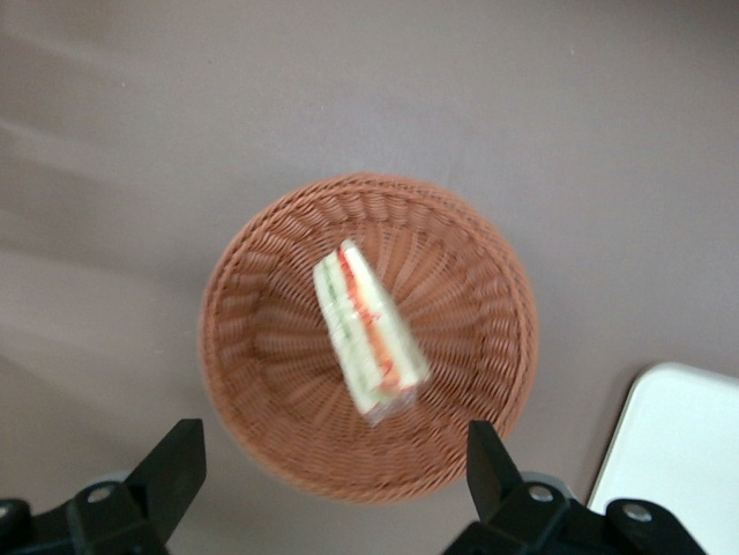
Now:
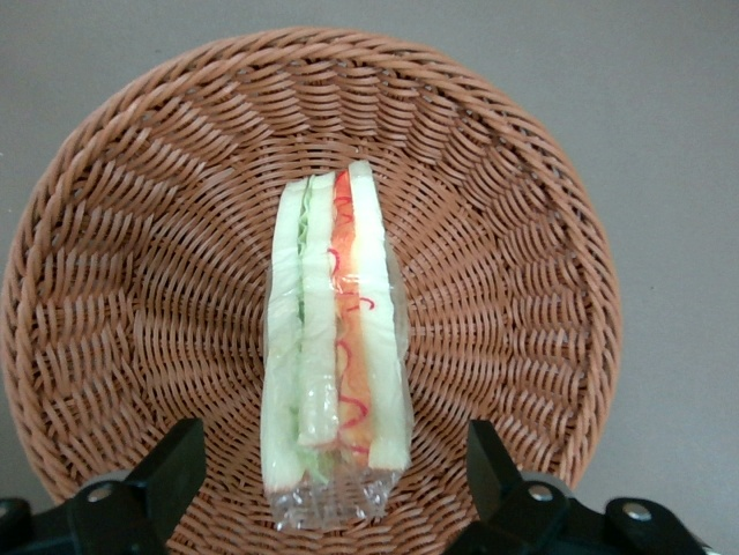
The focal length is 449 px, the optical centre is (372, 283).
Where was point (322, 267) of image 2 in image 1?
[348, 307]
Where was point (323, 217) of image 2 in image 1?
[340, 280]
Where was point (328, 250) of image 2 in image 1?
[347, 298]
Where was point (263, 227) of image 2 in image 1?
[310, 293]
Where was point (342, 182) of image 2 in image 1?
[340, 257]
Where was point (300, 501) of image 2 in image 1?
[380, 414]
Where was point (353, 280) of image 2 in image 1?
[365, 308]
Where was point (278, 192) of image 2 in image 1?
[310, 272]
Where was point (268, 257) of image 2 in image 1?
[320, 308]
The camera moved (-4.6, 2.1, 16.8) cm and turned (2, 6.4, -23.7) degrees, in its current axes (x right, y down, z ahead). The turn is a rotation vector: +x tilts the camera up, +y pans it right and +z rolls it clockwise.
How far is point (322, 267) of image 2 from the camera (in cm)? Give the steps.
Same point in image 1: (348, 307)
Lens distortion: small
Corrected for the turn = (348, 307) rotated by (-2, -6.4, 23.7) degrees = (287, 301)
Parallax in x = 287 - 322 = -35 px
Pixels from centre = 287 - 372 = -85 px
Depth = (focal length * move right - pixels from centre * move ahead) / parallax = (449 * (-4.6) - (-85) * 16.8) / (-35) = (-2065.4 - (-1428)) / (-35) = -637.4 / (-35) = 18.2 cm
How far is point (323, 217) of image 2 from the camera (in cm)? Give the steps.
Same point in image 1: (340, 280)
Lens distortion: small
Corrected for the turn = (340, 280) rotated by (-2, -6.4, 23.7) degrees = (291, 272)
Parallax in y = 272 - 217 = 55 px
Pixels from centre = 272 - 283 = -11 px
Depth = (focal length * move down - pixels from centre * move ahead) / parallax = (449 * 2.1 - (-11) * 16.8) / 55 = (942.9 - (-184.8)) / 55 = 1127.7 / 55 = 20.5 cm
